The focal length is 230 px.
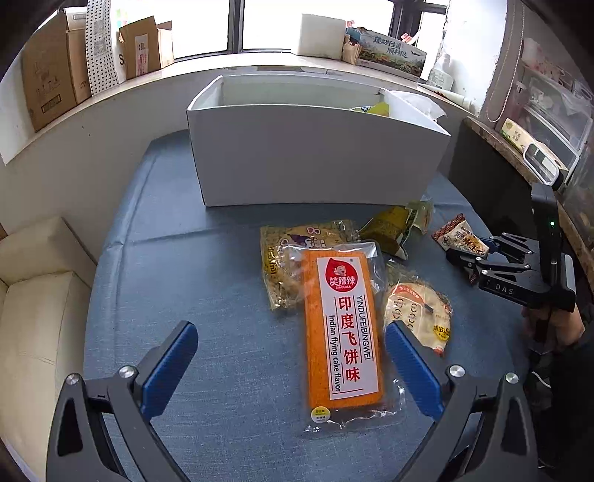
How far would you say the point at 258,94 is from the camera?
30.6cm

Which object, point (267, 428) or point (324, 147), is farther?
point (324, 147)

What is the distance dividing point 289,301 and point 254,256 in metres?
0.060

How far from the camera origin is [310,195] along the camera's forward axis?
25.7 centimetres

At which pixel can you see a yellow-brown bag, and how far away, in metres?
(290,256), 0.194 metres

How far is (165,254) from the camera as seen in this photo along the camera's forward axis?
8.20 inches

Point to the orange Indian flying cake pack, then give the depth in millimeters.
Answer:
(342, 326), 157 millimeters

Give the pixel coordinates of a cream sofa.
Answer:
(33, 297)

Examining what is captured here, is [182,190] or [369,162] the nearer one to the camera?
[369,162]

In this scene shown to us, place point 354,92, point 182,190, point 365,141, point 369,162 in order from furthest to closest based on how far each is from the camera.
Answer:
point 354,92 > point 182,190 > point 369,162 > point 365,141

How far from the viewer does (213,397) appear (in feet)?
0.457

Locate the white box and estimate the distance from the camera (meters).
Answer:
[316,159], 0.217 meters

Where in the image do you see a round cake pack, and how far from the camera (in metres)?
(420,315), 0.170 metres

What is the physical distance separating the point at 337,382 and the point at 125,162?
1.874 ft

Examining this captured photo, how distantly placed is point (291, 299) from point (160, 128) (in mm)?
446

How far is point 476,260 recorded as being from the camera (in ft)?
0.627

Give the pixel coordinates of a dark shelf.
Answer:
(517, 157)

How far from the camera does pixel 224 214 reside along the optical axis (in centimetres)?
24.6

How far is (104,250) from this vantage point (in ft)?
0.667

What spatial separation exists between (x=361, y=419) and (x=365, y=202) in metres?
0.241

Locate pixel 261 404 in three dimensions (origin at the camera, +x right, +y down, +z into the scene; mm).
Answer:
(-23, 108, 141)

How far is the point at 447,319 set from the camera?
17.3cm

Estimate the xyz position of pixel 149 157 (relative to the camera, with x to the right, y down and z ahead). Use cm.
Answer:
(-25.7, -17.9, 32.1)
